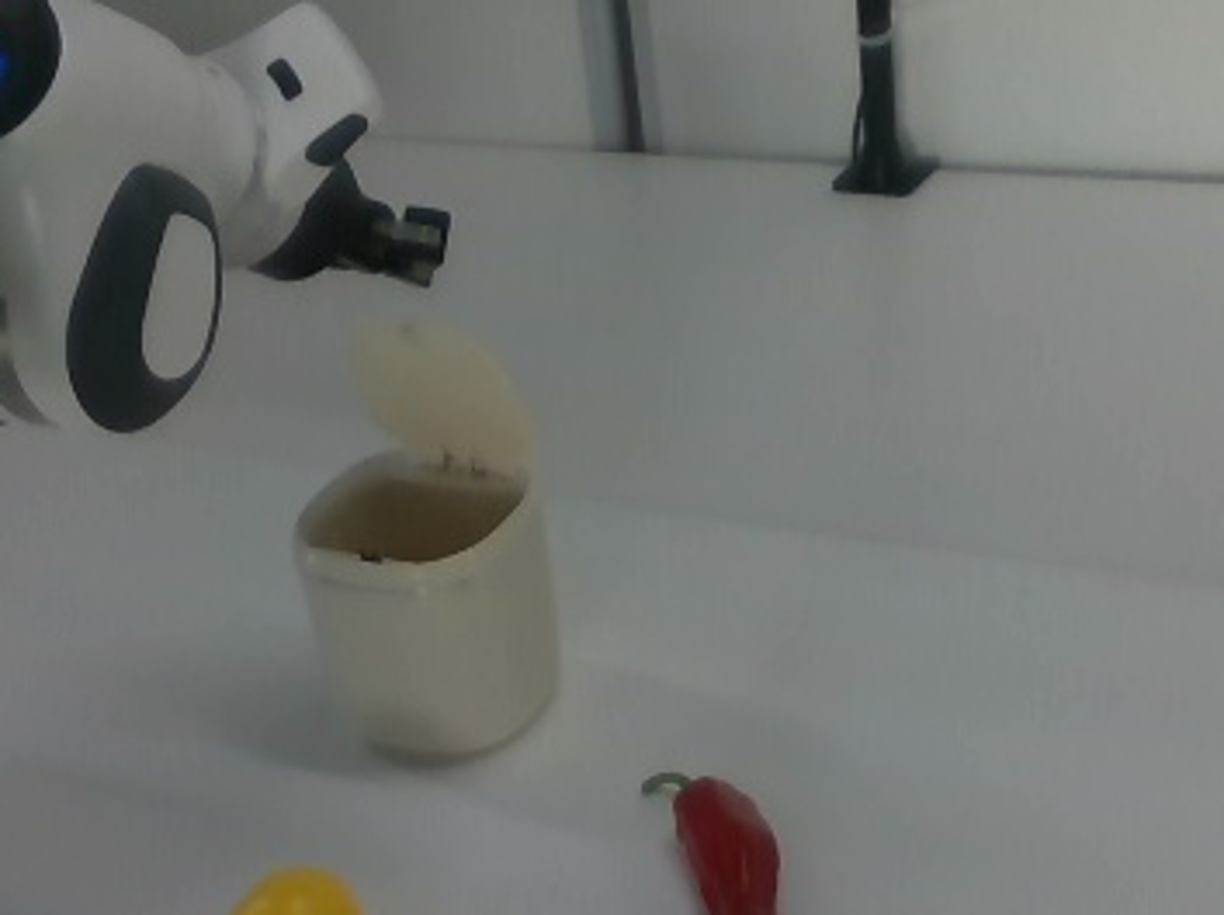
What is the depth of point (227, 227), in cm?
96.2
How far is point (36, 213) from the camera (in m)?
0.858
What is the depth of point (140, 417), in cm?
91.1
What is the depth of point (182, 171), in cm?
91.0
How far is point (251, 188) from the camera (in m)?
0.956
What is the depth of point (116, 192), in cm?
87.5
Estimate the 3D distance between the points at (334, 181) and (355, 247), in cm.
6.0
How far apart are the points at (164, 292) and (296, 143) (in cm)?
11.5
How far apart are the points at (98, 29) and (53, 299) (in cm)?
11.2
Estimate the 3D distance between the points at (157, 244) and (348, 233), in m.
0.180
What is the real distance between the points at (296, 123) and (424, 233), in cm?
12.6
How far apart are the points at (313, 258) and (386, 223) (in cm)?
4.9
